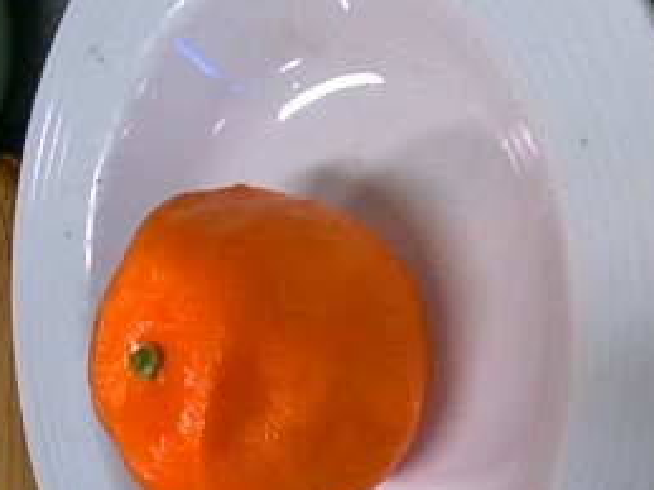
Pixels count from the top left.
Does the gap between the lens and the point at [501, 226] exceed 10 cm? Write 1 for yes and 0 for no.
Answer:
1
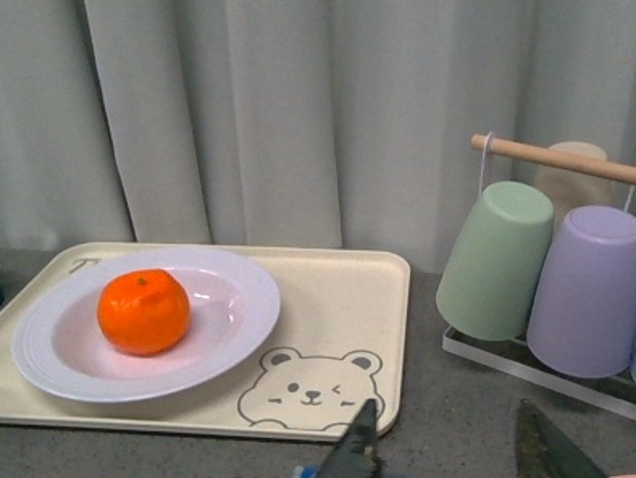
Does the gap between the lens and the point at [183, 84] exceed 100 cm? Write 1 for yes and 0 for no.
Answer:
0
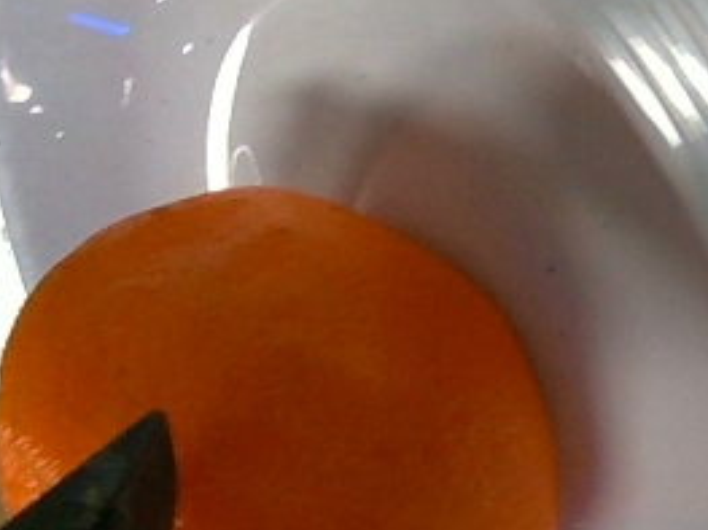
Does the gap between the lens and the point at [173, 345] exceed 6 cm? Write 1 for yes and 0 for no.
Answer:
1
